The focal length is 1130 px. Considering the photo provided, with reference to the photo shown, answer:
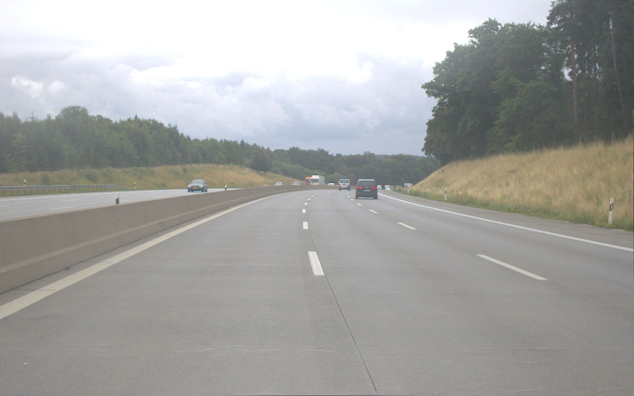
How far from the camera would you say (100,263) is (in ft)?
64.4

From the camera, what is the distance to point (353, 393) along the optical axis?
814 centimetres

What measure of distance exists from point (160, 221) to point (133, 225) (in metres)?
5.04

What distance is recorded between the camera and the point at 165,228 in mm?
31367

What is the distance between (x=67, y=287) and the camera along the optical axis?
1557cm

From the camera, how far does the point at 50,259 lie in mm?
17119

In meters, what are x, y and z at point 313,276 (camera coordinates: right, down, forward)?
(-0.01, 1.29, 17.73)

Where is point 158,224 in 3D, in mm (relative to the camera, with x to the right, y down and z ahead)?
(-4185, 811, 30189)

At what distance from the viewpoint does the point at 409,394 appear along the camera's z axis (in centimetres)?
809

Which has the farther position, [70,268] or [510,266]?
[510,266]

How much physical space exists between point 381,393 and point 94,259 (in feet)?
43.6

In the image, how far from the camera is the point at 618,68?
40.6m

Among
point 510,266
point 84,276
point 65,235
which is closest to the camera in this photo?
point 84,276

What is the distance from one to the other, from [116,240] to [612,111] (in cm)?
2322

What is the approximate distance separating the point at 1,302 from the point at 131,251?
30.0 feet

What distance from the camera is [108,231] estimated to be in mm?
22765

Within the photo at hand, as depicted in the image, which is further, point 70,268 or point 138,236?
point 138,236

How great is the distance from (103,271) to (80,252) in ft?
4.66

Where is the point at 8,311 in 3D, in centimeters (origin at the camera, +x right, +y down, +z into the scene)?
(-344, 131, 1267)

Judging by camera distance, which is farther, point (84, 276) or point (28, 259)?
point (84, 276)

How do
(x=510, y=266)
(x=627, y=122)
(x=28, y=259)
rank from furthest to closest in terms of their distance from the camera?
(x=627, y=122) → (x=510, y=266) → (x=28, y=259)

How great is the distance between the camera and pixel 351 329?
38.2 feet

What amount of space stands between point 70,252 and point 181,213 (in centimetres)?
1764
